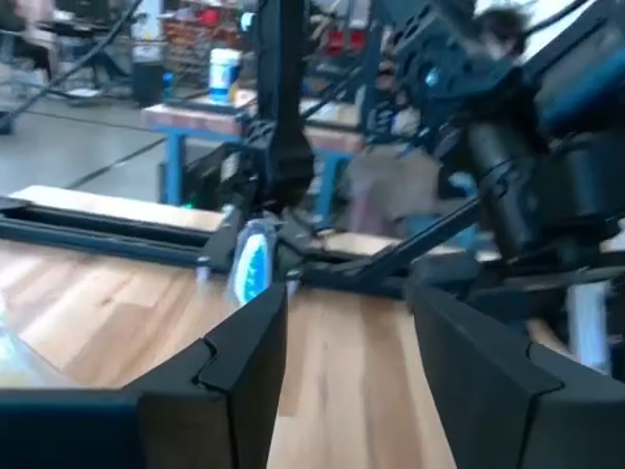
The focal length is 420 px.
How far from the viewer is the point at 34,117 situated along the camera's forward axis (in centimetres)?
433.7

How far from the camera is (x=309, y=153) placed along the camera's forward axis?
1.568ft

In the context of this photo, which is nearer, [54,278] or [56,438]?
[56,438]

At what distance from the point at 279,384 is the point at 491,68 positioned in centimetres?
26.5

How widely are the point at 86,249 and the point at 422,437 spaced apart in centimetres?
43.8

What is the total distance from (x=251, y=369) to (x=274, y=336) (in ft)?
0.06

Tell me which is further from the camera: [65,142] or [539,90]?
[65,142]

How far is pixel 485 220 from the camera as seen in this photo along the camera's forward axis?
0.28m

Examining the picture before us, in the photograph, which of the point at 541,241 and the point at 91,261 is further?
the point at 91,261

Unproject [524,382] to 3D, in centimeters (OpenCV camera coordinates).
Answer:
(3.1, 2.2, 6.1)

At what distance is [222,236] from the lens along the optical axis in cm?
54.7

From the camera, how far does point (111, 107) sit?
476.7cm

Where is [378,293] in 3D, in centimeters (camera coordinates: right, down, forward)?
(8.0, 7.2, 51.5)

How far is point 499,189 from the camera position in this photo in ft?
0.86

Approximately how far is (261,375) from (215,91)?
5.859 feet

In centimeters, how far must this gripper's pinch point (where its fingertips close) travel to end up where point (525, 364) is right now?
4.9

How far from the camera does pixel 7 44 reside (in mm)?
4048

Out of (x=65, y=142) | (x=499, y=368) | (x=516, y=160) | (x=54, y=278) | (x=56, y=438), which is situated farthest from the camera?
(x=65, y=142)

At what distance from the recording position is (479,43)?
0.29m

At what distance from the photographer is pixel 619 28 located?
229mm

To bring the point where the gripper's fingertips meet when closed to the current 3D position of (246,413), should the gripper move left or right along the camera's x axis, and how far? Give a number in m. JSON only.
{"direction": "left", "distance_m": 0.021}

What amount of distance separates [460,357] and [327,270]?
432mm

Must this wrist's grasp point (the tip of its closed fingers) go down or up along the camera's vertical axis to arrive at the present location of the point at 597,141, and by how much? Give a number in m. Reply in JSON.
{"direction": "up", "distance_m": 0.067}

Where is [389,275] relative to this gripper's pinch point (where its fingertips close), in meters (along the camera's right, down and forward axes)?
(0.084, 0.030, 0.406)

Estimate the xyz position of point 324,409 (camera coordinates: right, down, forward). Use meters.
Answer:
(0.010, 0.144, 0.345)

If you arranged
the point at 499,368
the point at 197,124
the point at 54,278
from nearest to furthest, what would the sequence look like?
the point at 499,368 < the point at 54,278 < the point at 197,124

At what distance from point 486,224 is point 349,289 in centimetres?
26.0
